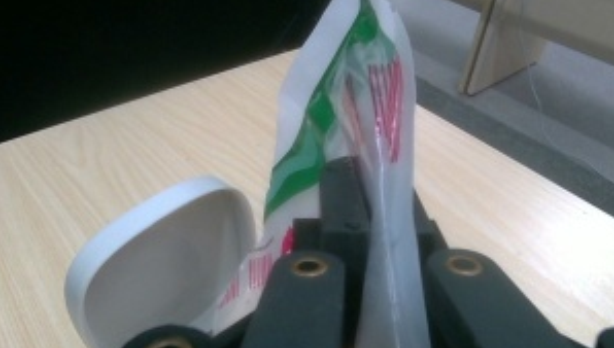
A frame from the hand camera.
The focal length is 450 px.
1. For the log: distance between the spot at pixel column 141, row 287 and the spot at pixel column 608, row 75?
[A] 498 centimeters
[B] 253 centimeters
B
2. Looking at this photo, what's the depth of the spot at pixel column 167, row 132?
[A] 47 centimeters
[B] 72 centimeters
[C] 31 centimeters
A
3. How much extra depth does the spot at pixel column 573, row 13 have over the spot at pixel column 555, row 281?
[A] 108 centimeters
[B] 210 centimeters
A
4. Camera distance of the spot at pixel column 608, row 75?
[A] 211 centimeters
[B] 341 centimeters
[C] 130 centimeters
[D] 81 centimeters
A
5. Judging by depth only, is the spot at pixel column 141, row 287 nearer to the viewer than the spot at pixel column 64, row 62?
[A] No
[B] Yes
B
6. Along the viewing direction, how far away is the spot at pixel column 3, row 155?
[A] 150 centimeters
[B] 43 centimeters
[C] 66 centimeters
[D] 99 centimeters
B
